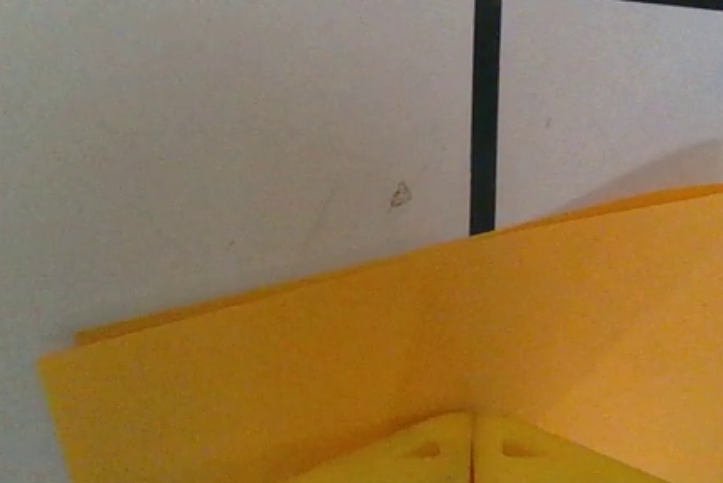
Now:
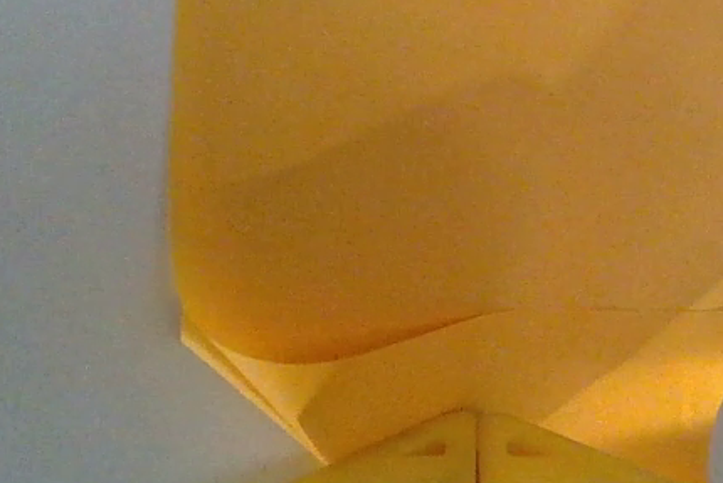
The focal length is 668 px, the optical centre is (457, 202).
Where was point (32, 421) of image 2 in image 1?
out of view
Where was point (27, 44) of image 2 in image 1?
out of view
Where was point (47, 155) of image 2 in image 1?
out of view
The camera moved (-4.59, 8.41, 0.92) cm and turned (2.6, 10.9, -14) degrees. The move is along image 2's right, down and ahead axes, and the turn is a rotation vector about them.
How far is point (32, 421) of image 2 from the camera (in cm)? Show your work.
Same point in image 1: out of view, so can't triangulate
Depth ~ 6.1 cm
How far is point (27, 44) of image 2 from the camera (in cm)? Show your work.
Same point in image 1: out of view, so can't triangulate
Depth ~ 5.3 cm
